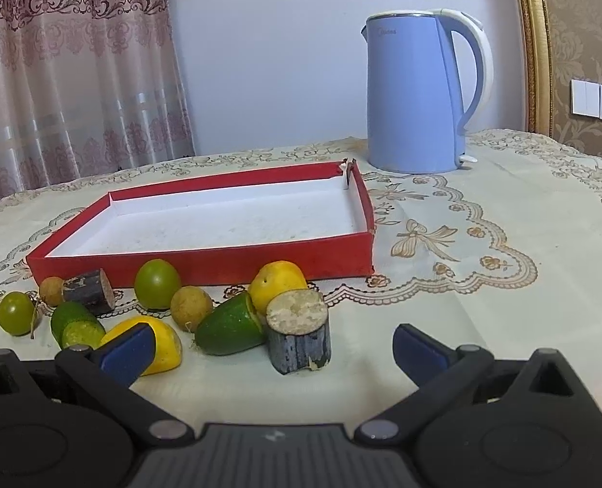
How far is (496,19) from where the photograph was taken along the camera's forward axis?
74.1cm

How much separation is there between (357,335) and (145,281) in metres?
0.146

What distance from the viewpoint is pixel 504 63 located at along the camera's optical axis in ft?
2.614

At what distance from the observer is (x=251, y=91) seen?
1.223m

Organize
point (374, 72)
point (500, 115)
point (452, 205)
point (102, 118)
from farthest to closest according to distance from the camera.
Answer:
point (102, 118), point (500, 115), point (374, 72), point (452, 205)

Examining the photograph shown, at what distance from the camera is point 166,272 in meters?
0.237

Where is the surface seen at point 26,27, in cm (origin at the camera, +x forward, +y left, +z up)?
(72.2, 84.6, 68.5)

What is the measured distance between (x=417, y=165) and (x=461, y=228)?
0.183m

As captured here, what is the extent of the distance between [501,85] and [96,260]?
1.040m

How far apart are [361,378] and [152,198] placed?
1.170 feet

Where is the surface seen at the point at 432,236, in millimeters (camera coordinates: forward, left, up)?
(306, -117, 6)

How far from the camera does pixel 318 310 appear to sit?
0.189 m

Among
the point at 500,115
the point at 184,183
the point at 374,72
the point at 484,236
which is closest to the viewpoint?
the point at 484,236

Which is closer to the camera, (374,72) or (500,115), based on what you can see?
(374,72)

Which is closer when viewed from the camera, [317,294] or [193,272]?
[317,294]

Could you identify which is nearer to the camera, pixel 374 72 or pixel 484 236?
pixel 484 236

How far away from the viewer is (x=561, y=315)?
0.627 feet

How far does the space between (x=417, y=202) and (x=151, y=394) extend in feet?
1.058

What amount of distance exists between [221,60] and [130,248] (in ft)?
3.649

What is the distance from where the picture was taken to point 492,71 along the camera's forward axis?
0.381m

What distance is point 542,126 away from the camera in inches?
28.81

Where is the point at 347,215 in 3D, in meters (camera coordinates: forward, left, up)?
(0.356, -0.046, 0.029)

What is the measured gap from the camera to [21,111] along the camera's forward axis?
79.1 centimetres
